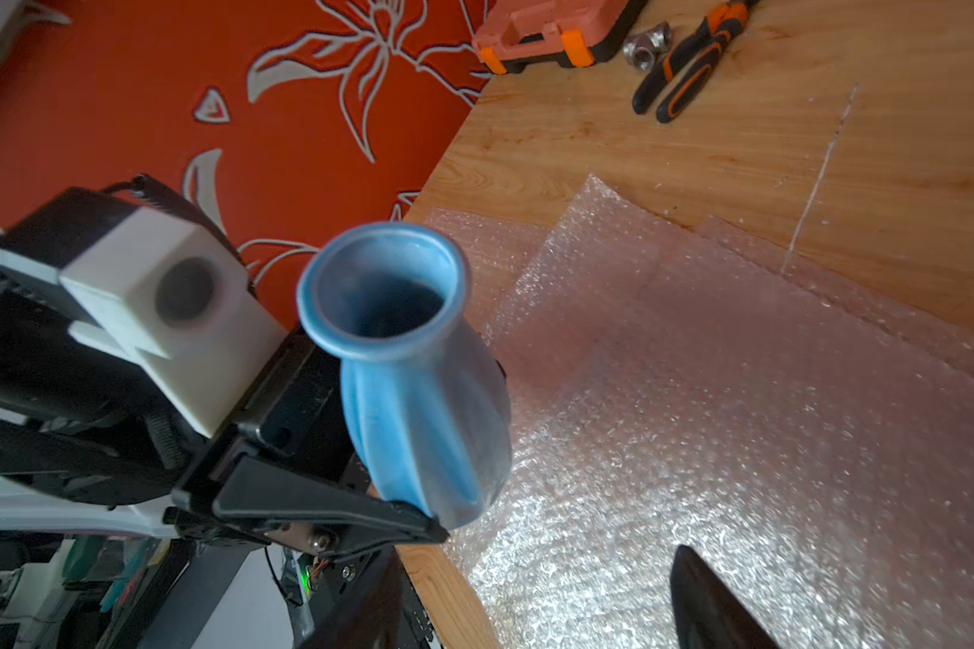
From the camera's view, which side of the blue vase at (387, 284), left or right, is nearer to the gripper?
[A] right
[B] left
[A]
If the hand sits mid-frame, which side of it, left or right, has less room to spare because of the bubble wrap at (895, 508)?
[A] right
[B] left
[A]
